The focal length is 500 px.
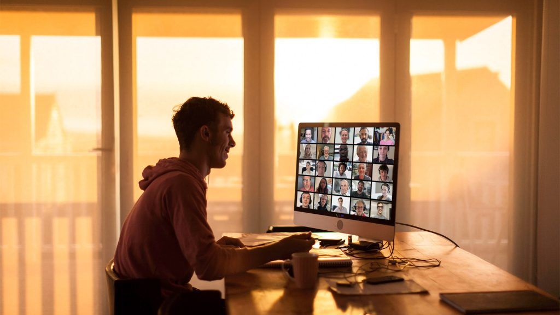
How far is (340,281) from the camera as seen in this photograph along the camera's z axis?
1542 millimetres

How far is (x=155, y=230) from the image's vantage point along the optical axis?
1.59 meters

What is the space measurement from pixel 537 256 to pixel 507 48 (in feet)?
5.09

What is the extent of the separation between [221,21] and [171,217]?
2.33m

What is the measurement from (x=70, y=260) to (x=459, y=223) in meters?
2.81

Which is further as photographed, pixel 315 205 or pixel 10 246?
pixel 10 246

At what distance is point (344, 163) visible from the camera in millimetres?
2029

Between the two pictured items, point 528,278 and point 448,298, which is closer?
point 448,298

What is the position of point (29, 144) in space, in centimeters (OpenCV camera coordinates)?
(-173, -9, 343)

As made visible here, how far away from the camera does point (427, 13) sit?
366cm

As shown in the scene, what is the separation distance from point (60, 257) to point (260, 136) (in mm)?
1620

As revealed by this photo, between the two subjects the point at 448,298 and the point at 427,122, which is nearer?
the point at 448,298

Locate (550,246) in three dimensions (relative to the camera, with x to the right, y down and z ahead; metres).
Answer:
(1.93, 0.63, 3.54)

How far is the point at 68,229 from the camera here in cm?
345

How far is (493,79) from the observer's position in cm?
371

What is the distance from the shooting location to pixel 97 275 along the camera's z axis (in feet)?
11.4

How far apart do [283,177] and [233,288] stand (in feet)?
6.99

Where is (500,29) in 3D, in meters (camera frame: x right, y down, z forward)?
(1.65, -0.96, 3.71)

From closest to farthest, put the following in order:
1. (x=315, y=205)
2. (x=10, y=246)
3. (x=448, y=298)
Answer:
(x=448, y=298) < (x=315, y=205) < (x=10, y=246)

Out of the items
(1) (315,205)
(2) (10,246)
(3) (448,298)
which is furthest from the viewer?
(2) (10,246)

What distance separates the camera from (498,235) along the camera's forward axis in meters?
3.74

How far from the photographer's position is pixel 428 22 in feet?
12.0

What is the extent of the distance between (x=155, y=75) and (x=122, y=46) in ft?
1.01
